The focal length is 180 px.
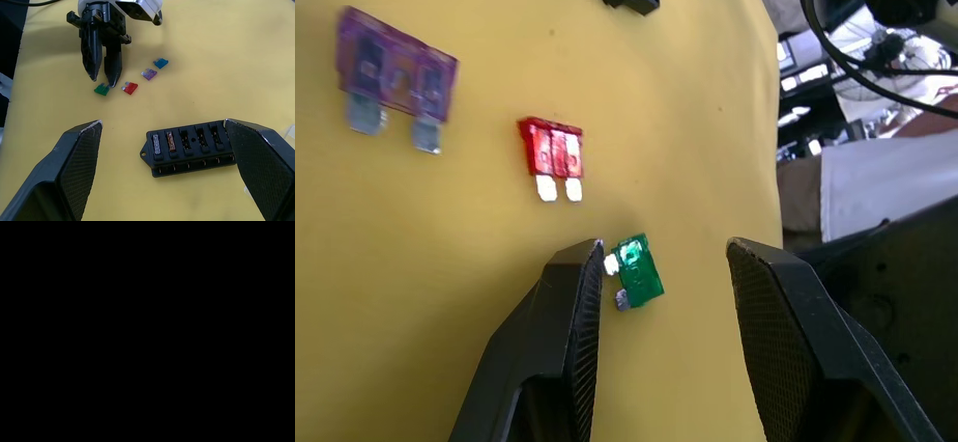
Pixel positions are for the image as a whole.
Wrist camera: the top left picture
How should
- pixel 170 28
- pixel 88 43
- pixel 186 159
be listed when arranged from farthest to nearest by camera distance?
1. pixel 170 28
2. pixel 88 43
3. pixel 186 159

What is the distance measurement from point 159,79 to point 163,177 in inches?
5.52

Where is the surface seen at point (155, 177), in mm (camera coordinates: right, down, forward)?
(9, 72, 195)

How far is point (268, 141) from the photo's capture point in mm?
68

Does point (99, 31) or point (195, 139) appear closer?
point (195, 139)

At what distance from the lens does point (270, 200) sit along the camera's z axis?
67 millimetres

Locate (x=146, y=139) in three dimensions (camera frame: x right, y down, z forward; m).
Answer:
(0.000, 0.033, 0.206)

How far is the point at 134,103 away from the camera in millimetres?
251

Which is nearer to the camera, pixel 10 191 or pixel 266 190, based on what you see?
pixel 266 190

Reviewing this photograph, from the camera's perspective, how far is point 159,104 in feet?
0.817

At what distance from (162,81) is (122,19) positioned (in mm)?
111

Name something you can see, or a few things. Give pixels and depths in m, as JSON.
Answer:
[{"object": "teal fuse", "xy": [161, 62], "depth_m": 0.287}, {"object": "fuse box", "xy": [191, 148], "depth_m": 0.186}]

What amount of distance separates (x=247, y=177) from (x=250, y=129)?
0.074 feet

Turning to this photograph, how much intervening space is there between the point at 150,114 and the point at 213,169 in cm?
10.1

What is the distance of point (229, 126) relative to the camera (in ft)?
0.330

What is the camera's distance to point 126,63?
290mm

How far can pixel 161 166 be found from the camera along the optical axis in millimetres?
195

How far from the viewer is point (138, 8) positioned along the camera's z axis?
0.248 meters
